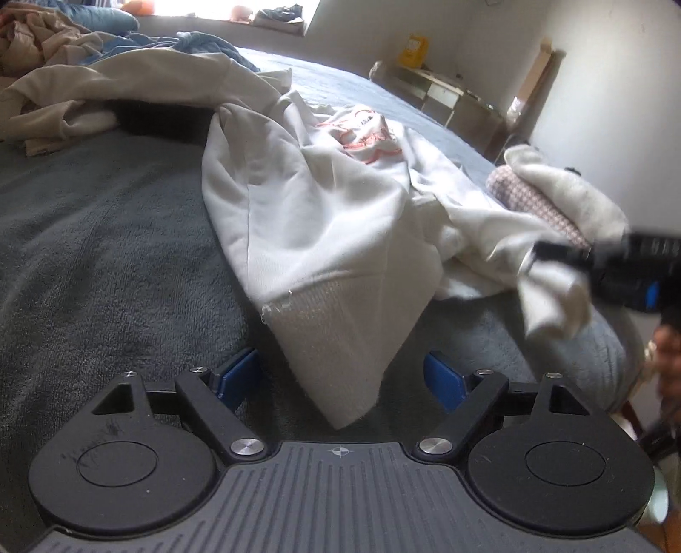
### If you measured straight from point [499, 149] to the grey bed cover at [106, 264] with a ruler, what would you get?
approximately 2.0m

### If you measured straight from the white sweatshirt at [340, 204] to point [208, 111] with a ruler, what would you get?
approximately 0.2m

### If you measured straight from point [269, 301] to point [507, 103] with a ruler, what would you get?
approximately 2.2m

